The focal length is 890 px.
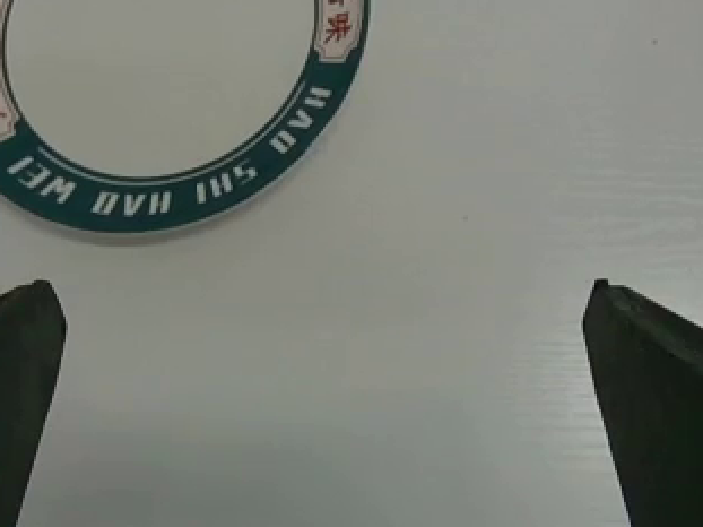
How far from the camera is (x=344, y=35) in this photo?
1.143 ft

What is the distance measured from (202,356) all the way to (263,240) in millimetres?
49

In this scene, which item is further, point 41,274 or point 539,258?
point 41,274

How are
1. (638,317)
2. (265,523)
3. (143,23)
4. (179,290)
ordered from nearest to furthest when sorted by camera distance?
(638,317), (265,523), (179,290), (143,23)

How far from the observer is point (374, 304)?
33.0 cm

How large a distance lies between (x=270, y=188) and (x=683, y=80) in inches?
6.43

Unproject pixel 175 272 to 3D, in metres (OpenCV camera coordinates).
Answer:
(-0.068, 0.003, 0.343)

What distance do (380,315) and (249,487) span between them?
3.04 inches

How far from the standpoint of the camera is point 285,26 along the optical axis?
1.166ft

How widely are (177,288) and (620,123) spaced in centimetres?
18.0

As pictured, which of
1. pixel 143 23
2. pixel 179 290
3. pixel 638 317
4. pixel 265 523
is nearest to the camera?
pixel 638 317

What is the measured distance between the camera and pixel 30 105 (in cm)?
36.3

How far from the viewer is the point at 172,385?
33.4 cm

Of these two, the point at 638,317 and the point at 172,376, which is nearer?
the point at 638,317

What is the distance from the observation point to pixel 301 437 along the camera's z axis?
32.5 centimetres

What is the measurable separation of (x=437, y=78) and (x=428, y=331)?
0.099 metres

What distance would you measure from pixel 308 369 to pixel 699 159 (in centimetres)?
16.4

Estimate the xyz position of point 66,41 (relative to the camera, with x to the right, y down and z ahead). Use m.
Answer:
(-0.120, -0.093, 0.368)

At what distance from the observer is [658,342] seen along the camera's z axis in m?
0.117

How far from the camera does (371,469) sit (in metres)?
0.319

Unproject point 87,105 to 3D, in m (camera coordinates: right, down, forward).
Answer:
(-0.109, -0.065, 0.360)

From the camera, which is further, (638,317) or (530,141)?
(530,141)

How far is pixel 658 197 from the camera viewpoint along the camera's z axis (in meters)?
0.324
